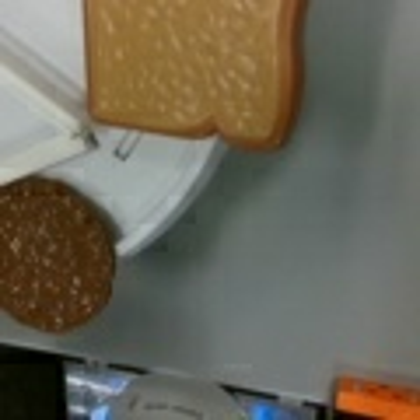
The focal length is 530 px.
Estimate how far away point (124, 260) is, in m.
0.352
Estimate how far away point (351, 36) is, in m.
0.278
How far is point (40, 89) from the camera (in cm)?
20.3
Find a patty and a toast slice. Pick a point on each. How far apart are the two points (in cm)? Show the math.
Patty: pixel (54, 253), depth: about 24.1 cm
Toast slice: pixel (194, 64), depth: about 18.3 cm
Difference across the image: about 9.5 cm
Depth difference = 24.1 - 18.3 = 5.8 cm
Straight-line distance = sqrt(difference across the image^2 + depth difference^2) = sqrt(9.5^2 + 5.8^2) = 11.1 cm
